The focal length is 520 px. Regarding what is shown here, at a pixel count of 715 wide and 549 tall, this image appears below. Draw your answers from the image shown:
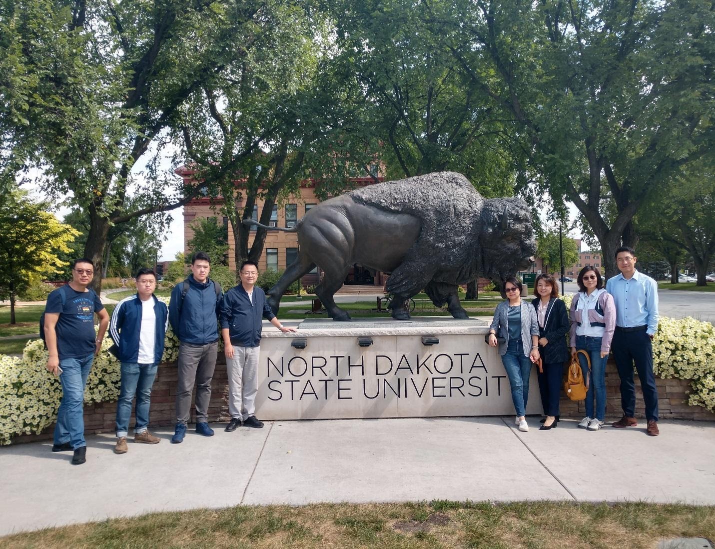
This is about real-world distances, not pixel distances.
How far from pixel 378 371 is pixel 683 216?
4151cm

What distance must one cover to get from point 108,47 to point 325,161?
22.3ft

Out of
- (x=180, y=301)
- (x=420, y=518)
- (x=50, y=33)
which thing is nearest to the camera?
(x=420, y=518)

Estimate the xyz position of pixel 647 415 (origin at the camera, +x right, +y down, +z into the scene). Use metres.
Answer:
(3.09, 1.50, 5.49)

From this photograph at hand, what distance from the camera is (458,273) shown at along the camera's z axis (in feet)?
23.2

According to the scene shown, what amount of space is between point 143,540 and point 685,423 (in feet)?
18.6

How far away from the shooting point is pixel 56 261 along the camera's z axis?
1798 cm

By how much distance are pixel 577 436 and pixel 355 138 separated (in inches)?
480

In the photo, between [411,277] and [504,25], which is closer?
[411,277]

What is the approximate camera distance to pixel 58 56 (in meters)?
11.0

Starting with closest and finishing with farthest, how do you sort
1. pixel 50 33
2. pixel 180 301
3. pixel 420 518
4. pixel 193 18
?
pixel 420 518, pixel 180 301, pixel 50 33, pixel 193 18

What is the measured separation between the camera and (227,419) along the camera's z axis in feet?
19.9

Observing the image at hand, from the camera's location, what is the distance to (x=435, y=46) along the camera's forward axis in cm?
1449

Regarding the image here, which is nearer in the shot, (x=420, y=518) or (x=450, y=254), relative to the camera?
(x=420, y=518)

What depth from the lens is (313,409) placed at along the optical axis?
6180mm

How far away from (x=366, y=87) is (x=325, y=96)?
1.54 meters

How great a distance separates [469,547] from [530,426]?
2900mm

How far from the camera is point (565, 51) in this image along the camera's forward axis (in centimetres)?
1440

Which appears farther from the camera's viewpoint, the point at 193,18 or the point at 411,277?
the point at 193,18

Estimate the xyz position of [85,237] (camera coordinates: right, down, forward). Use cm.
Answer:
(-2959, -399, 5603)

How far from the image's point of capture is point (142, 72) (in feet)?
46.6

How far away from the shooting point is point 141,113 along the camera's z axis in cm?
1357

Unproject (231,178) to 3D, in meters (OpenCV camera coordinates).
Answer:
(-4.18, -3.17, 17.11)
